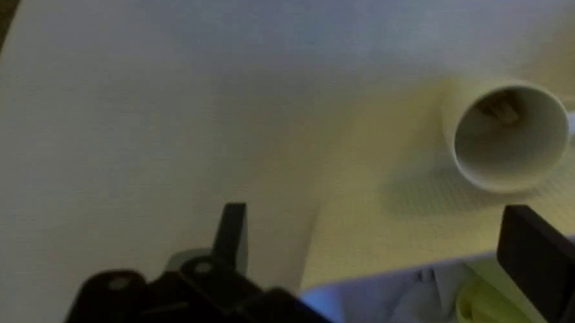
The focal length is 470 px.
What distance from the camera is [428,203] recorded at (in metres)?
0.437

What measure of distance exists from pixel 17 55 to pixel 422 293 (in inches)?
18.53

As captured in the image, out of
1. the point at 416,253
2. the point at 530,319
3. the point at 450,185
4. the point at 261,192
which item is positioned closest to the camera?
the point at 416,253

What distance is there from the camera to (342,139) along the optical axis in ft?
1.525

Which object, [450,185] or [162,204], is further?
[162,204]

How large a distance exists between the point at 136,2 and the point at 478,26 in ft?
1.014

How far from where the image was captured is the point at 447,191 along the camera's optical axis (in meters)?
0.445

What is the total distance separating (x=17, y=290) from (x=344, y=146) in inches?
17.17

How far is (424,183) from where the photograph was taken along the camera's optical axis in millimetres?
470

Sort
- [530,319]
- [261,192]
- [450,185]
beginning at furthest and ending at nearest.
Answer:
1. [261,192]
2. [450,185]
3. [530,319]

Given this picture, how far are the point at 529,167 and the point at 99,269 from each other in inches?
18.16

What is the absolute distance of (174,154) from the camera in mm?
487

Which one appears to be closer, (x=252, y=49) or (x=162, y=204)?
(x=252, y=49)

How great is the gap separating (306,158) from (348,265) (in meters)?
0.136

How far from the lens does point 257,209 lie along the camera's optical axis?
500 mm

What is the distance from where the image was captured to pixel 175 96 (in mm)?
466

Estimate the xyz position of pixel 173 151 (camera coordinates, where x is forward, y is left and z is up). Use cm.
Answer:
(48.6, 11.8, 1.0)

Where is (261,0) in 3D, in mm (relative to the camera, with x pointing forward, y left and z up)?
(425, 23, 146)

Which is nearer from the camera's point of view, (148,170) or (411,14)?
(411,14)

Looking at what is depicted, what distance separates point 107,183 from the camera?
0.507 m

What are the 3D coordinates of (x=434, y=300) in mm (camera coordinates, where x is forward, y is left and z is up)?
(477, -148, -140)

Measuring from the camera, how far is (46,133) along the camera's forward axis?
0.493 m
